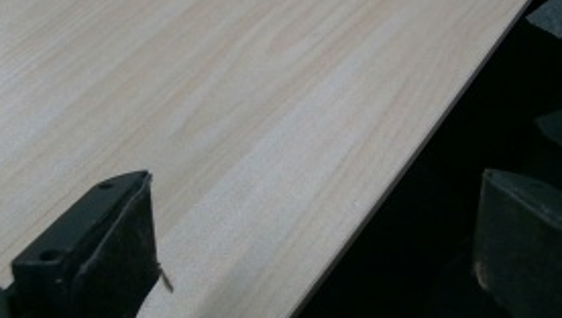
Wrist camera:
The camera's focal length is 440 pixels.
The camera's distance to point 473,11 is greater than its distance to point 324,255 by 0.049 m.
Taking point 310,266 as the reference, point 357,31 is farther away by 0.046 m.
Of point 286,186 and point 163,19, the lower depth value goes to point 286,186.
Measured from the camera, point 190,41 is 0.177 m away.
